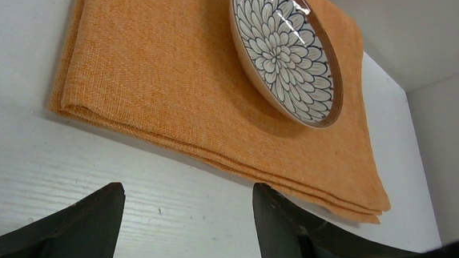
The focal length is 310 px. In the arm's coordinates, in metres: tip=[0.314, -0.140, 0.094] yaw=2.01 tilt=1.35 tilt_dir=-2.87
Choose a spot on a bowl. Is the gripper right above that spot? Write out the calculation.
Bowl: pixel (287, 57)
Going straight down, the gripper lands at: (114, 220)
Gap right in the image ≈ 0.198 m
Gap up in the image ≈ 0.231 m
Image right, in the arm's axes = (cos(yaw), sin(yaw)) = (cos(2.01), sin(2.01)) = (-0.425, 0.905)
Image up, in the arm's axes = (-sin(yaw), cos(yaw)) = (-0.905, -0.425)
Move = gap right × image right + gap up × image up = 0.198 × (-0.425, 0.905) + 0.231 × (-0.905, -0.425) = (-0.293, 0.081) m
Target = tip + move = (0.314, -0.140) + (-0.293, 0.081) = (0.021, -0.059) m
Distance to move = √((-0.293)² + 0.081²) = 0.304 m
Lined up (within 0.02 m)? 0.304 ≥ 0.02, so no
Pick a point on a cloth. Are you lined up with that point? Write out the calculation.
Cloth: pixel (150, 69)
Going straight down, the gripper lands at: (114, 220)
Gap right in the image ≈ 0.008 m
Gap up in the image ≈ 0.120 m
Image right, in the arm's axes = (cos(yaw), sin(yaw)) = (cos(2.01), sin(2.01)) = (-0.425, 0.905)
Image up, in the arm's axes = (-sin(yaw), cos(yaw)) = (-0.905, -0.425)
Move = gap right × image right + gap up × image up = 0.008 × (-0.425, 0.905) + 0.120 × (-0.905, -0.425) = (-0.112, -0.044) m
Target = tip + move = (0.314, -0.140) + (-0.112, -0.044) = (0.202, -0.184) m
Distance to move = √((-0.112)² + (-0.044)²) = 0.120 m
Lined up (within 0.02 m)? 0.120 ≥ 0.02, so no
